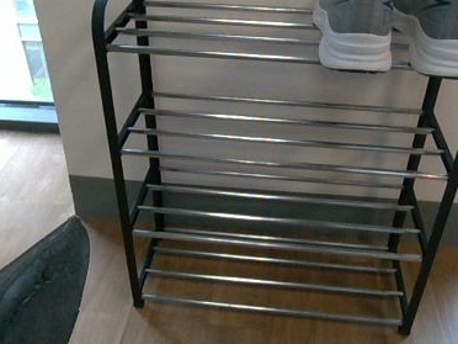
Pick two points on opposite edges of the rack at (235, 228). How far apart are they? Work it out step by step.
Real span ~ 52.2 cm
Edge pixels: (273, 313), (298, 9)
Span in pixels = sqrt((298 - 273)**2 + (313 - 9)**2) = 305 px
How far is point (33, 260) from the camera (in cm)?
8.3
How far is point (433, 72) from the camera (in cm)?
55.7
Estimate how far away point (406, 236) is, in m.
0.985
